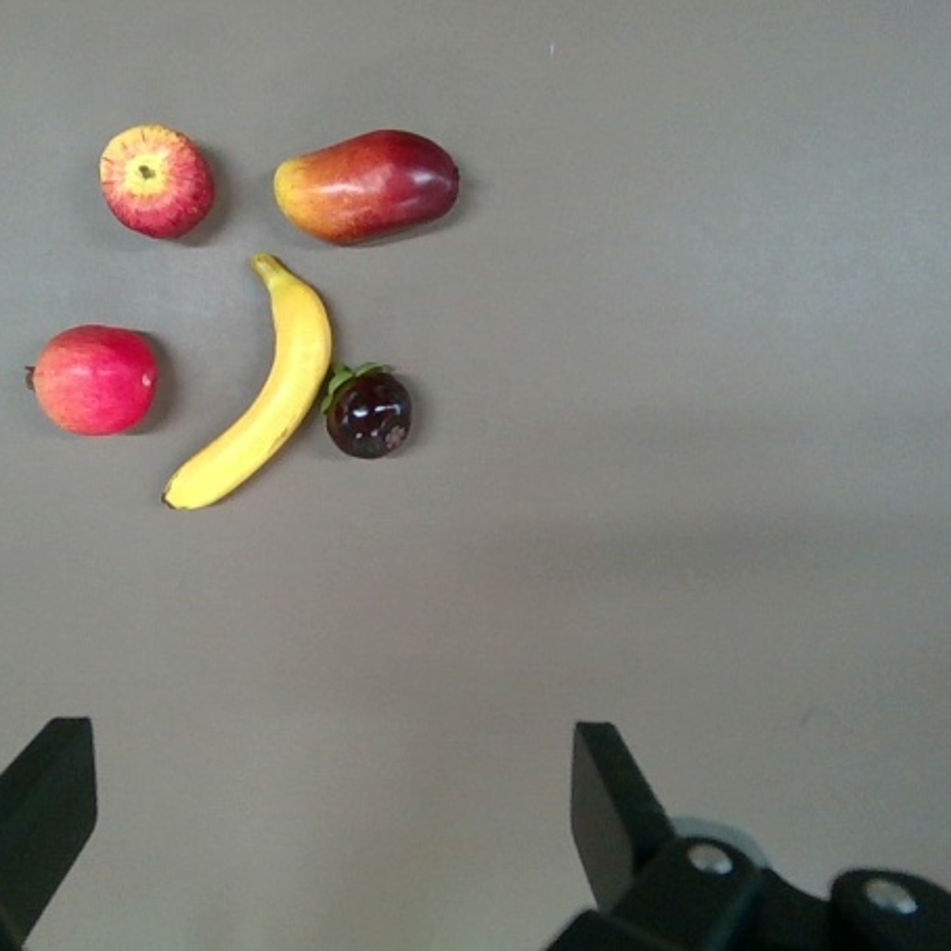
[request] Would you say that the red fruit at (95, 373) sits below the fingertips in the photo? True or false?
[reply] False.
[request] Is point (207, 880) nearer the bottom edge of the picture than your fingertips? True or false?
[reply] True.
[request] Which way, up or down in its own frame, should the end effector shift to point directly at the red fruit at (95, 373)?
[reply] Up.
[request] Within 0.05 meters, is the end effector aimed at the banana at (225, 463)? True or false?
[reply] False.
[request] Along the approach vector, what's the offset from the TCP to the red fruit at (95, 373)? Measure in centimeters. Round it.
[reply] Approx. 37 centimeters.
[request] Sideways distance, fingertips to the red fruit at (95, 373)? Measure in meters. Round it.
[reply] 0.18 meters left.
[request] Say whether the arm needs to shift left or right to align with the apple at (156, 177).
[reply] Left.
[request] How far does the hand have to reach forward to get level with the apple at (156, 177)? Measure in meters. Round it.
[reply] Approx. 0.37 meters.
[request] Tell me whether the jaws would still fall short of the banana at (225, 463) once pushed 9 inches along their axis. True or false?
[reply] True.
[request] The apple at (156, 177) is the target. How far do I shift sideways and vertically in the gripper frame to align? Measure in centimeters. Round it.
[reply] 13 centimeters left, 21 centimeters up.
